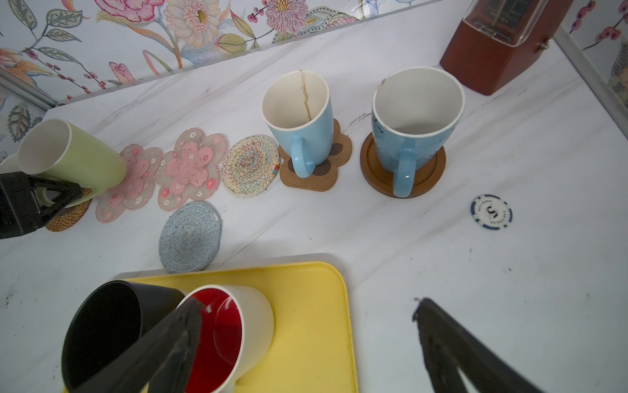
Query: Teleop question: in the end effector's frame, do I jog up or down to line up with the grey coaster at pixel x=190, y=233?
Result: To aim directly at the grey coaster at pixel x=190, y=233, the end effector must shift, in its own frame, down.
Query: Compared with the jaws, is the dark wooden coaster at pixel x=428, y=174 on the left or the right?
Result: Confirmed: right.
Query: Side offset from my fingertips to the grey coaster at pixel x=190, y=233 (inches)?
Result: Maybe 6.9 in to the left.
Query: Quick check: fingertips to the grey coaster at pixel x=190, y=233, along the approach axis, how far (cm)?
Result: Approximately 21.2 cm.
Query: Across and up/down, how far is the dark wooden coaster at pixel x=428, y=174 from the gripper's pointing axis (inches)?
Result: Move the gripper 6.4 in to the right and 1.1 in down.
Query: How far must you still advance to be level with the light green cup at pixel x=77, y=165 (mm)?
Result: About 240 mm along the axis.
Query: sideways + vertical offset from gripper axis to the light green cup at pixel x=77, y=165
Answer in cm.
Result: In the gripper's frame, pointing the fingers straight at the light green cup at pixel x=77, y=165 calls for a shift of 33.1 cm to the left and 3.4 cm down.
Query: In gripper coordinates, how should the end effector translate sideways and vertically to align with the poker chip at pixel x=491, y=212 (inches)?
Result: The alignment correction needed for the poker chip at pixel x=491, y=212 in the gripper frame is 8.8 in to the right and 2.2 in down.
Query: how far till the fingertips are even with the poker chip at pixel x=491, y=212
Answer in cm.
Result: 15.4 cm ahead.
